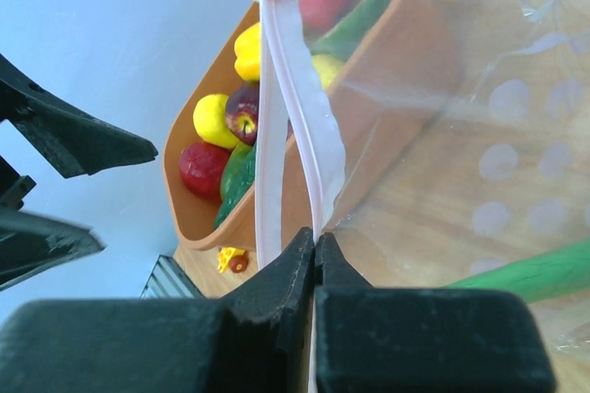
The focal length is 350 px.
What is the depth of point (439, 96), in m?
0.415
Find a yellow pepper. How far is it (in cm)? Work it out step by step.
Pixel: (246, 48)
Edges: (247, 29), (247, 80)
Size in the image = 80 - 29 = 51 px
Actual size: about 5.9 cm
Depth = focal length * actual size / size in the image = 350 * 5.9 / 51 = 40.5 cm
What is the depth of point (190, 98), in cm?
51.3
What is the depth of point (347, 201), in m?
0.458
